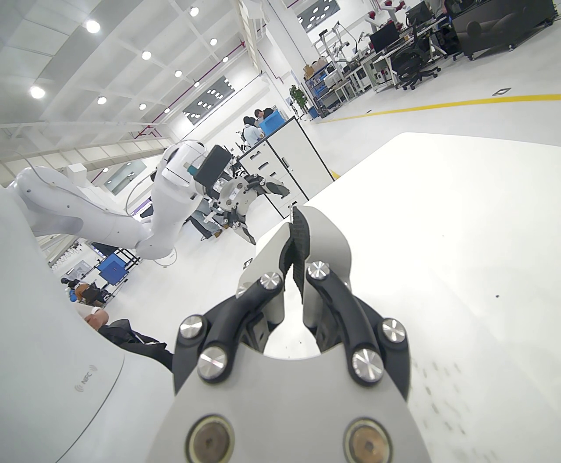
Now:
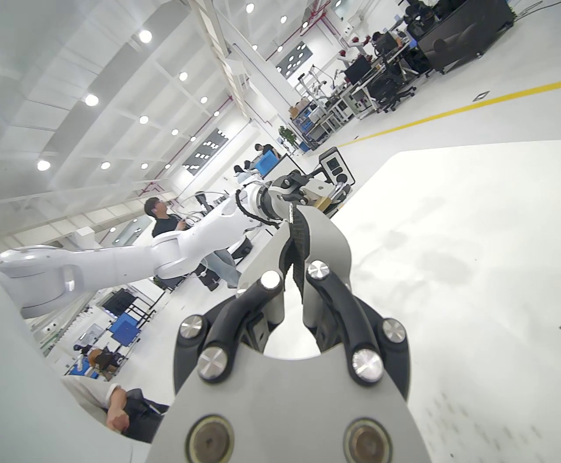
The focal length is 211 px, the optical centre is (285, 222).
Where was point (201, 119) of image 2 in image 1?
[208, 63]
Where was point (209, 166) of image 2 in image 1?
[211, 117]
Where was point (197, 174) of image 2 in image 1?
[197, 124]
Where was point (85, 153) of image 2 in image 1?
[81, 85]
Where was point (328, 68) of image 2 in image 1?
[354, 28]
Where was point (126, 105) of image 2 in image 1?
[129, 36]
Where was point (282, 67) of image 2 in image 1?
[304, 18]
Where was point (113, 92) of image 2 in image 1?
[117, 20]
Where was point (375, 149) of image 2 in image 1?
[385, 127]
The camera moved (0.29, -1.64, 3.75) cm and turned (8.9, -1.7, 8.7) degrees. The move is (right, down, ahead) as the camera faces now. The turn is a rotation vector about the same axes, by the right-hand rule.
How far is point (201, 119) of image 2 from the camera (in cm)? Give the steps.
In image 1: (208, 63)
Lens distortion: too large to triangulate
Depth ≈ 658.5 cm
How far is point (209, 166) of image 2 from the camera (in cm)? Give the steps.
In image 1: (211, 117)
Lens distortion: small
Corrected for the turn = (211, 117) rotated by (-8.9, 1.7, -8.7) degrees = (210, 167)
Shift in x = 210 - 209 = 1 px, too small to triangulate
Depth ≈ 662.7 cm
